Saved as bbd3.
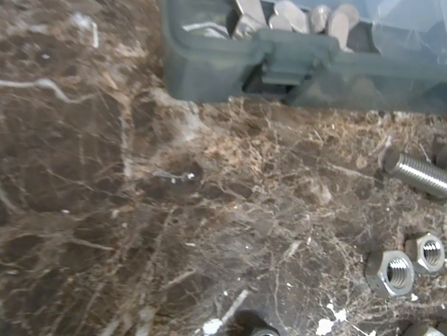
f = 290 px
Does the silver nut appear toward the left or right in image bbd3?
right
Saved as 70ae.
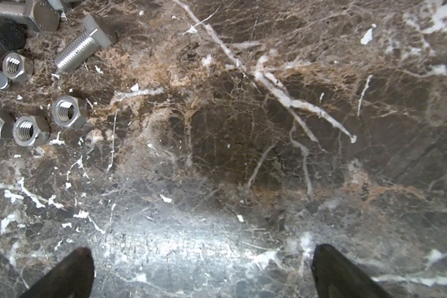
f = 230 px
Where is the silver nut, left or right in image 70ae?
left
